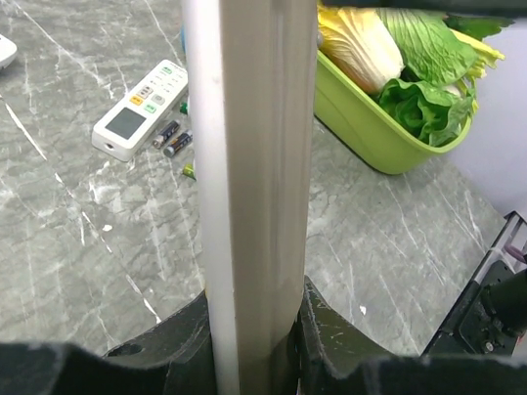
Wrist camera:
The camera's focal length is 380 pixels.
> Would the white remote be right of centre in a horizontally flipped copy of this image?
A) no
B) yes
B) yes
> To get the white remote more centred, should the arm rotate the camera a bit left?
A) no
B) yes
B) yes
